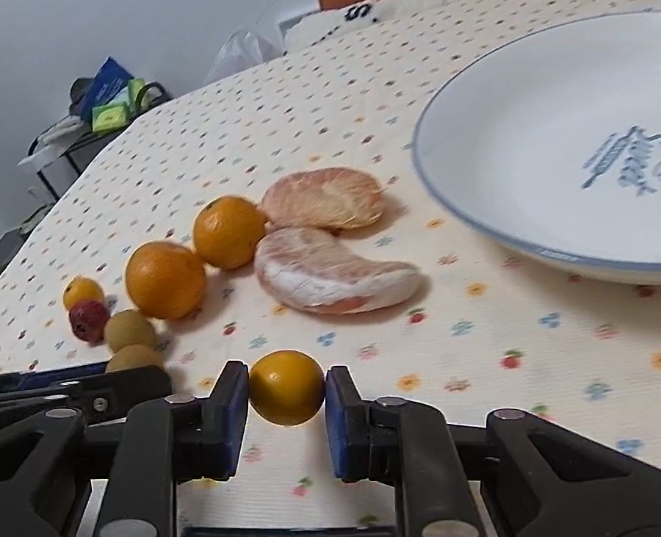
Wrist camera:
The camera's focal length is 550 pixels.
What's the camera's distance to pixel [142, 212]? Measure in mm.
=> I'd estimate 397 mm.
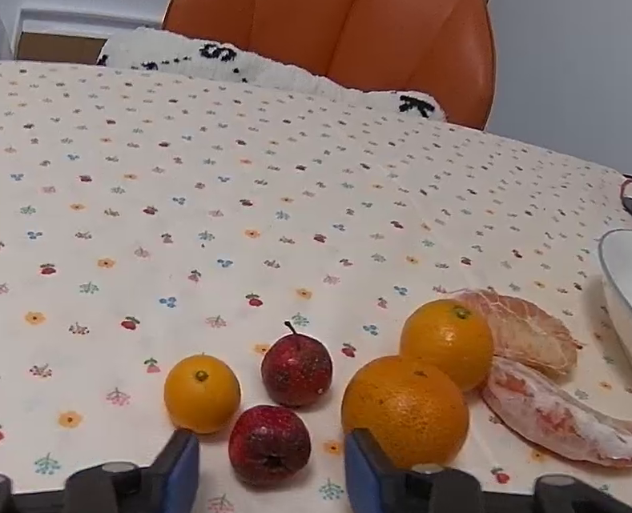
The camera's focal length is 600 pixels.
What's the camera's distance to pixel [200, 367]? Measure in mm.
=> I'd estimate 181 mm.
